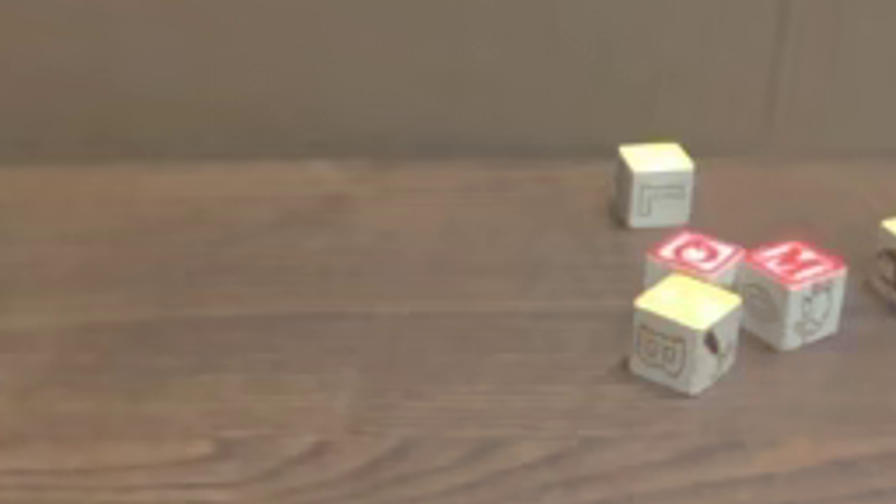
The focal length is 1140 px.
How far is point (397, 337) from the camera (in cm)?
46.2
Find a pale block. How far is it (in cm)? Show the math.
Location: (796, 274)
Opposite edges: (791, 243), (791, 348)
Size in the image = 348 − 243 = 105 px
True size ≈ 4.1 cm
Distance = focal length × true size ÷ size in the image = 1140 × 4.1 ÷ 105 = 44.5 cm
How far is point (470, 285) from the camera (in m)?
0.50
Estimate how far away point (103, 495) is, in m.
0.38
